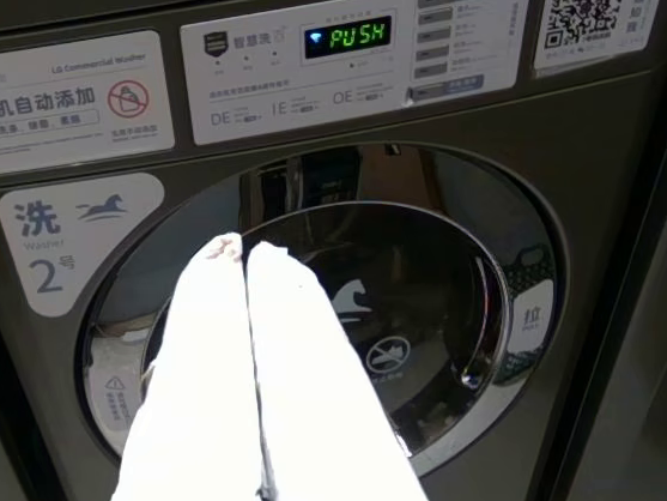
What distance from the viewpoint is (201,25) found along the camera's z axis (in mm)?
607

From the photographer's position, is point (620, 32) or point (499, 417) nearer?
point (620, 32)

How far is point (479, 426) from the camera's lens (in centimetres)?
102.2

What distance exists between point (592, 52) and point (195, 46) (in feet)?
1.13

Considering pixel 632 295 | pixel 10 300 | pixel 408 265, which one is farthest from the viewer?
pixel 632 295

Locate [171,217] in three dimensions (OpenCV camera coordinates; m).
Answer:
(-0.149, -0.031, 0.711)

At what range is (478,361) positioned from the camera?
3.158ft

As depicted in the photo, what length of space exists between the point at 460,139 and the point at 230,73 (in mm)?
226

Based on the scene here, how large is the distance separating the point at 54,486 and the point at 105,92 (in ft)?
2.23

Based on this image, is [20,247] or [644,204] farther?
[644,204]

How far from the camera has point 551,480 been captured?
1.26m

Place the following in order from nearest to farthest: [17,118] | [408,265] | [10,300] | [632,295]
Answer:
[17,118] < [10,300] < [408,265] < [632,295]

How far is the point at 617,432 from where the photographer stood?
111.1 centimetres

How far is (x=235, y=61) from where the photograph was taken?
2.076 feet

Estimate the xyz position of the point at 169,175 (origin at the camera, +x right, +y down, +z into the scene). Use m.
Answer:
(-0.144, -0.066, 0.680)

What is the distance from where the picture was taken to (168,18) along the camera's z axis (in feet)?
1.95

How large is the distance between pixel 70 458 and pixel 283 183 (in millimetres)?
448

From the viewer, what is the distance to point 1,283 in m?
0.71

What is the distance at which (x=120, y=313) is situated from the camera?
766 mm

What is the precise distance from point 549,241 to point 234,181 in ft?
1.16

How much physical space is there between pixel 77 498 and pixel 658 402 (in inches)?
29.30

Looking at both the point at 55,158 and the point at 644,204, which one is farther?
the point at 644,204

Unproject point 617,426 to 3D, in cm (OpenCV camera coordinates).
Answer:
(36.2, 23.2, 110.1)
